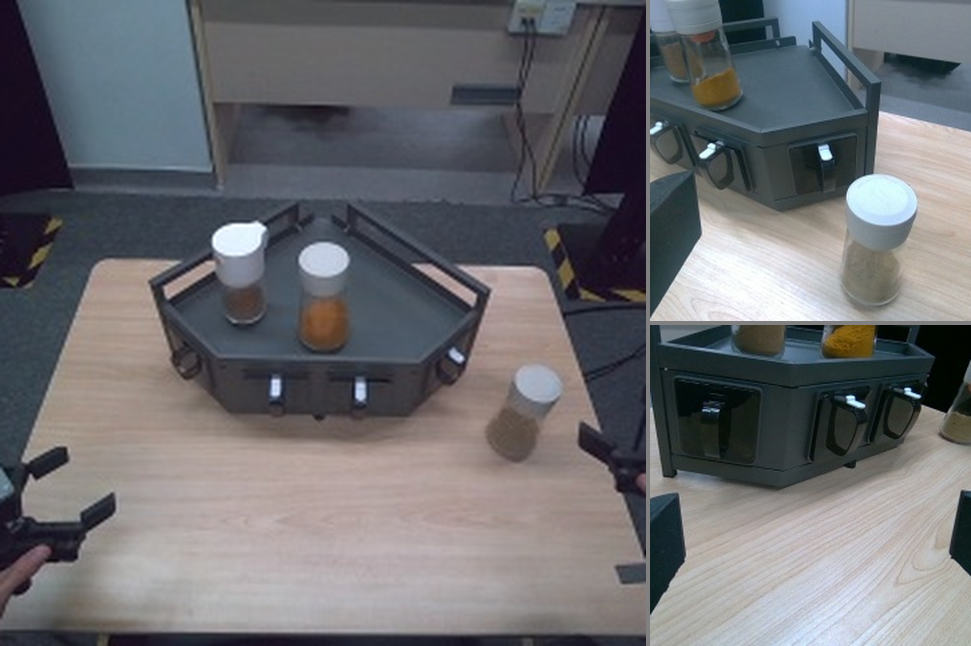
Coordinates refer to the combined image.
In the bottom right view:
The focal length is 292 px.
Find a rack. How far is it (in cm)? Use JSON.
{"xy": [791, 411], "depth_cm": 31.9}
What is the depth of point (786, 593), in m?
0.252
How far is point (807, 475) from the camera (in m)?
0.403
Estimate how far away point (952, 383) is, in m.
1.043
